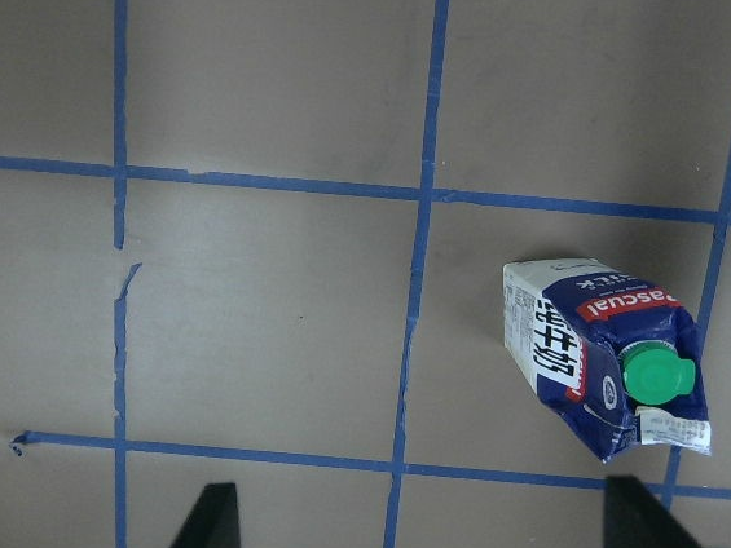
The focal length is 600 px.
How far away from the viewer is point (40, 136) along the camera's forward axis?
0.48m

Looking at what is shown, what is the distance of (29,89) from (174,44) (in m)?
0.12

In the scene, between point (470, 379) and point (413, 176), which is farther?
point (470, 379)

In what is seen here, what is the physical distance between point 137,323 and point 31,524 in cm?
22.4

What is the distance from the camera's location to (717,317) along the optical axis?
1.598 ft

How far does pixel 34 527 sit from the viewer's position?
1.808 ft

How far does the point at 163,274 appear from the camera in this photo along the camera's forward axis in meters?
0.50

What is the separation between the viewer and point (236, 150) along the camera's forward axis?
47.5 cm

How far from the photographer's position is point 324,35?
0.46 metres

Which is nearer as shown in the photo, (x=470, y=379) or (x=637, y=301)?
(x=637, y=301)

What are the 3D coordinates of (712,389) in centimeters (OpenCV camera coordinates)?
(29.1, 9.7, 50.0)

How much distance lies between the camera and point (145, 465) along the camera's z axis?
53.3 cm

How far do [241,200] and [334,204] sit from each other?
0.245ft

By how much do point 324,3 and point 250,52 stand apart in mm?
66

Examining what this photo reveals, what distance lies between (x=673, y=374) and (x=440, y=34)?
0.29 metres

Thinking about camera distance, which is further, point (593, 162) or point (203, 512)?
point (593, 162)

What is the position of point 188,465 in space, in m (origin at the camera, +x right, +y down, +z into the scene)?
(-0.156, 0.169, 0.532)

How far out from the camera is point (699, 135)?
1.504 feet

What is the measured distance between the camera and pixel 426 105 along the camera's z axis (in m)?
0.46

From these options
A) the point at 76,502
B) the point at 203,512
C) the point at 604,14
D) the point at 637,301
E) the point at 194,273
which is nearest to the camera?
the point at 203,512

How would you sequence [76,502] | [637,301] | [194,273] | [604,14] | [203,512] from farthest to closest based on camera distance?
[76,502] → [194,273] → [604,14] → [637,301] → [203,512]

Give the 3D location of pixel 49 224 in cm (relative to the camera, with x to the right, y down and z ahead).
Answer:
(-25.7, -4.1, 49.2)

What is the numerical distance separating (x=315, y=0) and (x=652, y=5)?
25.0 cm
